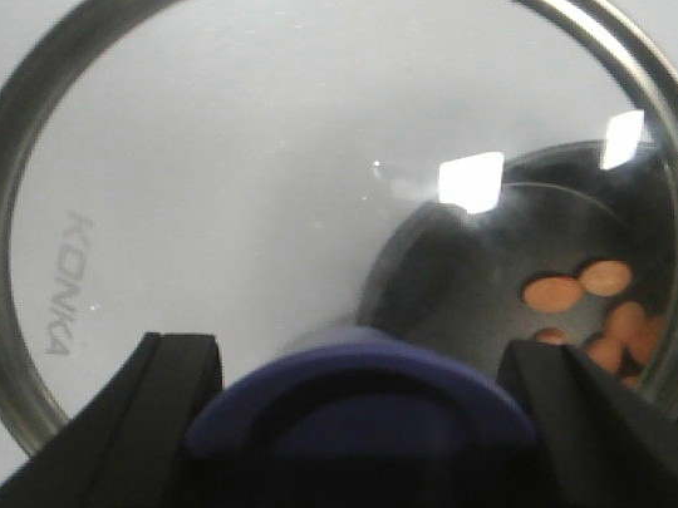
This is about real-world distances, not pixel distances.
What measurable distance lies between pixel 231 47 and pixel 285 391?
23.8cm

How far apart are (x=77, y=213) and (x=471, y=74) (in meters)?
0.198

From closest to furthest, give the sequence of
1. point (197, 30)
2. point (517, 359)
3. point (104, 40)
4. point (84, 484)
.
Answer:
point (84, 484), point (517, 359), point (104, 40), point (197, 30)

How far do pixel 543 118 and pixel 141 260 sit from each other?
20.7 cm

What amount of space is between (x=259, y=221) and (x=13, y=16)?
0.145 m

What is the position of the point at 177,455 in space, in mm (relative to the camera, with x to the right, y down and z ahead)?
(-22, 27, 85)

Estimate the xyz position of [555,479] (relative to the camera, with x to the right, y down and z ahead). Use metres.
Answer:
(0.029, 0.030, 0.082)

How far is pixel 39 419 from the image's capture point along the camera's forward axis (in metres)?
0.187

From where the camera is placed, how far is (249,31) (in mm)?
292

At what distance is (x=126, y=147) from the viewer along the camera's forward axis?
295 millimetres

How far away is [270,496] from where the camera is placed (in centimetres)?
9.4

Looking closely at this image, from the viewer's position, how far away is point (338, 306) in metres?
0.308

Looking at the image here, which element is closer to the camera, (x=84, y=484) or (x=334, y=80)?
(x=84, y=484)

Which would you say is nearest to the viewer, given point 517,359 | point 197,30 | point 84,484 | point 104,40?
point 84,484

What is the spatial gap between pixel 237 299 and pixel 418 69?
0.465 feet

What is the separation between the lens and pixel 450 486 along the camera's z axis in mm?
94

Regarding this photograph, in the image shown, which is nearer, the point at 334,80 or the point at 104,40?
the point at 104,40

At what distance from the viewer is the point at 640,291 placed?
0.304m

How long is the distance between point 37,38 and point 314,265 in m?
0.166

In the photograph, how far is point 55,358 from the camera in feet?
0.994

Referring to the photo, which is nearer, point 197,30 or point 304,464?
point 304,464

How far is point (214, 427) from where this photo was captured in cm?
9.0

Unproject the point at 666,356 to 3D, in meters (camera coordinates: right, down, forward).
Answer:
(0.104, 0.033, 0.196)
